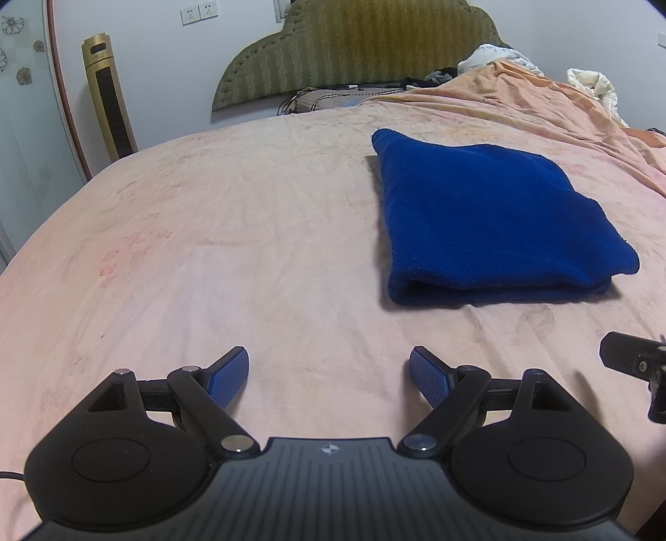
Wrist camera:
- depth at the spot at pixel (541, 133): 45.1 cm
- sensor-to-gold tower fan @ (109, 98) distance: 86.1 cm
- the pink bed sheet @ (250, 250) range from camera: 25.1 cm
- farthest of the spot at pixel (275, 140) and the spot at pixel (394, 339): the spot at pixel (275, 140)
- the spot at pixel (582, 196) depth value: 20.1 cm
